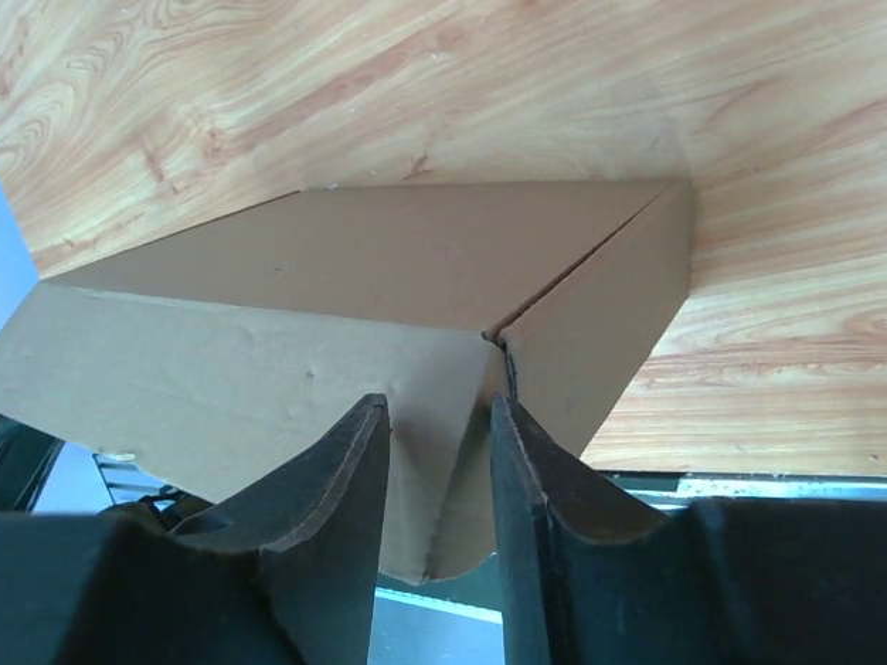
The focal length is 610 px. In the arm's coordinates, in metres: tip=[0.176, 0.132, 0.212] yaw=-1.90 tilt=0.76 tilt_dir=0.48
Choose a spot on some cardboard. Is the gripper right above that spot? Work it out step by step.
Cardboard: at (183, 355)
Going straight down, the gripper lands at: (414, 410)
Error right in the image ≈ -0.097 m
Error up in the image ≈ -0.008 m (measured in the arm's xy plane; from this camera angle, the point appears above the landing spot)
Image right, in the arm's axes = (cos(yaw), sin(yaw)) = (cos(-1.90), sin(-1.90)) = (-0.323, -0.946)
Image up, in the arm's axes = (-sin(yaw), cos(yaw)) = (0.946, -0.323)
Move = error right * image right + error up * image up = -0.097 * (-0.323, -0.946) + (-0.008) * (0.946, -0.323) = (0.024, 0.094) m
New position = tip + move = (0.176, 0.132) + (0.024, 0.094) = (0.200, 0.226) m
Distance to move = sqrt(0.024^2 + 0.094^2) = 0.097 m
Lined up (within 0.02 m)? 0.097 >= 0.02, so no
